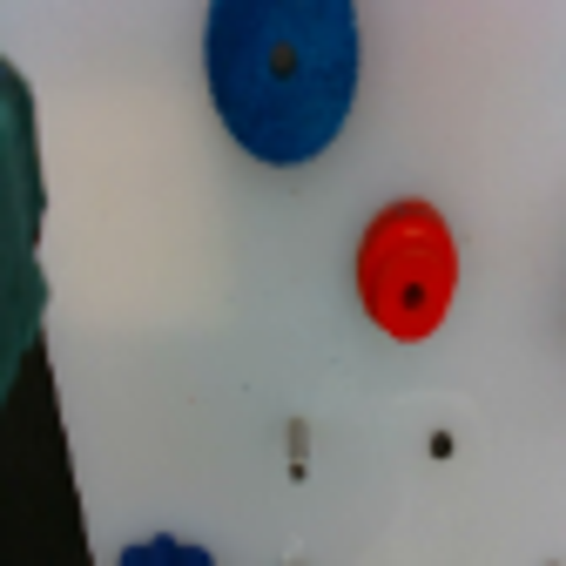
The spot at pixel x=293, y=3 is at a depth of 284 millimetres.
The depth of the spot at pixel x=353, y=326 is 406 millimetres.
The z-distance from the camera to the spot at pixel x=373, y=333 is 407 millimetres.
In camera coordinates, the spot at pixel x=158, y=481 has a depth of 472 millimetres.
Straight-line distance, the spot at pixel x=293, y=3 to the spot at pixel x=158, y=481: 434 millimetres.
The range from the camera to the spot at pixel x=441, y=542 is 460 millimetres.
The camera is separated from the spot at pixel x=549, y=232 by 375 millimetres.
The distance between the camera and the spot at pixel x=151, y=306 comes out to 416 millimetres.
